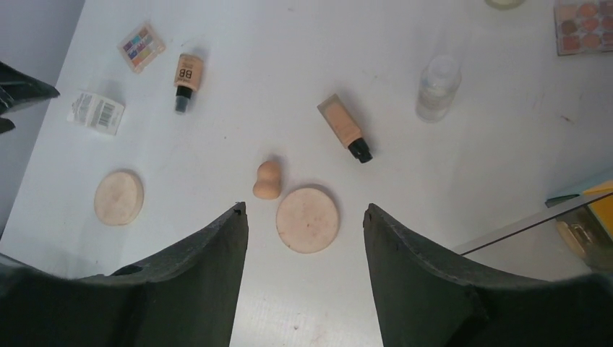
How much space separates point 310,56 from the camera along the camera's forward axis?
470 millimetres

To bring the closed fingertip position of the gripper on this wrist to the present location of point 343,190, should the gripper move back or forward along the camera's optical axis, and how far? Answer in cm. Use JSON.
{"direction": "forward", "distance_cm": 27.6}

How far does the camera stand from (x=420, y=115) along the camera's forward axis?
15.91 inches

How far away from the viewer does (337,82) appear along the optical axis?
452 millimetres

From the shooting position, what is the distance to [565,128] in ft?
1.206

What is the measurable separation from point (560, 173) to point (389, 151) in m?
0.198

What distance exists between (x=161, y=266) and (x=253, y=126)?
1.359 ft

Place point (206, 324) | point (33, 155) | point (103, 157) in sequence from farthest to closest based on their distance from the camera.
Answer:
point (33, 155) > point (103, 157) > point (206, 324)

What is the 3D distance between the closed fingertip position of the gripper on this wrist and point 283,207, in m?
0.287

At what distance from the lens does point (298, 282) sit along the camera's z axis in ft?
1.380

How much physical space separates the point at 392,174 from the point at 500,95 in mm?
168

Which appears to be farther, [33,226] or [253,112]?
[33,226]

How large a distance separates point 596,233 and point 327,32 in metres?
0.406

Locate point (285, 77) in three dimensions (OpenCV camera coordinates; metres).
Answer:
(-0.036, -0.146, 0.475)

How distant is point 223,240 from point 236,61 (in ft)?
1.499

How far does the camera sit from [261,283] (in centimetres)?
43.4

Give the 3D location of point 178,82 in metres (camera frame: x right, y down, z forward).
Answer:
(-0.204, -0.143, 0.485)

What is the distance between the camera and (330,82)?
455 millimetres

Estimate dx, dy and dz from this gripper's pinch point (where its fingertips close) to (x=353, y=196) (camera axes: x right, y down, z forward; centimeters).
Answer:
(6.2, 1.3, 27.1)

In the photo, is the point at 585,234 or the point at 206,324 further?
the point at 585,234

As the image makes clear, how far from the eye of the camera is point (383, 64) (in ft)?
1.439

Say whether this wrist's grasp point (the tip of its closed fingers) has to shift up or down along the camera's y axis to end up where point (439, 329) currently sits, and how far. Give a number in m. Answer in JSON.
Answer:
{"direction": "down", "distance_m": 0.016}

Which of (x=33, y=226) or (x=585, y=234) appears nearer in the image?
(x=585, y=234)

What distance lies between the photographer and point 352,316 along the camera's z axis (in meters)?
0.396

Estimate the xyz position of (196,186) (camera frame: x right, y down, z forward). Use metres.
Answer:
(-0.175, 0.019, 0.485)

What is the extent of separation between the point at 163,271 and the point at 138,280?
1.1cm

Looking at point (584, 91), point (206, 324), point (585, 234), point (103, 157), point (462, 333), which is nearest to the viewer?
point (462, 333)
